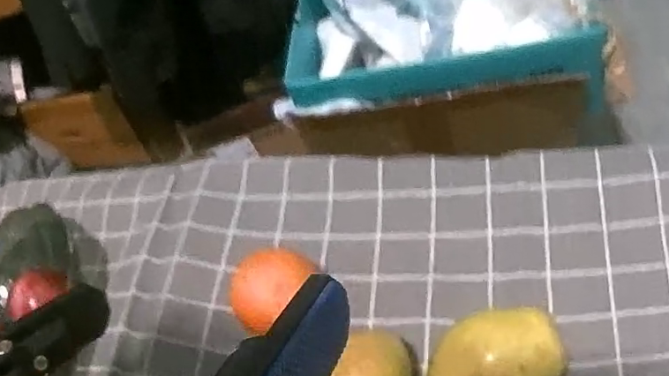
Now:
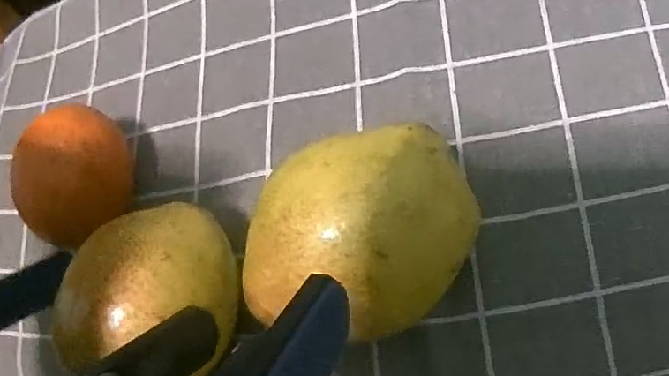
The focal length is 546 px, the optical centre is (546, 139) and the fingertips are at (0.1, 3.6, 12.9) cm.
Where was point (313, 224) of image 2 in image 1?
[489, 351]
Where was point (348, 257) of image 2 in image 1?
[503, 369]
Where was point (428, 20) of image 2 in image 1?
[537, 245]
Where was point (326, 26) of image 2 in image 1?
[470, 238]
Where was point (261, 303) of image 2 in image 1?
out of view
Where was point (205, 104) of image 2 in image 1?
[379, 269]
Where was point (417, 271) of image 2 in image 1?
out of view
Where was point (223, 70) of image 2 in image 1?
[394, 249]
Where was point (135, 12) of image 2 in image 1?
[321, 190]
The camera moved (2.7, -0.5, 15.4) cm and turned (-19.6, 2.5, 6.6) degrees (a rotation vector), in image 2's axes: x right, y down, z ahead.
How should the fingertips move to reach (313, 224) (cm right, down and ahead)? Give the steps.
Same point in image 1: (489, 351)
Lens distortion: large, but it has little effect on this depth
With the camera's turn undone = (489, 351) rotated by (19.6, -2.5, -6.6) degrees = (482, 161)
Shift in x = 482 - 313 = 169 px
Pixels from centre = 482 - 546 = -64 px
Depth = (focal length × move right - pixels from centre × move ahead) / shift = (546 × 2.7 - (-64) × 15.4) / 169 = (1474.2 - (-985.6)) / 169 = 2459.8 / 169 = 14.6 cm
Right of the camera ≈ -6.7 cm
Down from the camera ≈ 2.4 cm
Offset = (right, down, depth) - fingertips = (-6.7, 2.4, 14.6) - (0.1, 3.6, 12.9) = (-6.8, -1.2, 1.7) cm
Between the fingers? no
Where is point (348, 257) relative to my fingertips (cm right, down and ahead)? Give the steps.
Same point in image 1: (503, 369)
Lens distortion: large, but it has little effect on this depth
With the camera's turn undone = (503, 369) rotated by (19.6, -2.5, -6.6) degrees = (498, 175)
Shift in x = 498 - 348 = 150 px
Pixels from centre = 498 - 546 = -48 px
Depth = (focal length × move right - pixels from centre × move ahead) / shift = (546 × 2.7 - (-48) × 15.4) / 150 = (1474.2 - (-739.2)) / 150 = 2213.4 / 150 = 14.8 cm
Right of the camera ≈ -5.7 cm
Down from the camera ≈ 3.4 cm
Offset = (right, down, depth) - fingertips = (-5.7, 3.4, 14.8) - (0.1, 3.6, 12.9) = (-5.8, -0.2, 1.9) cm
Between the fingers? no
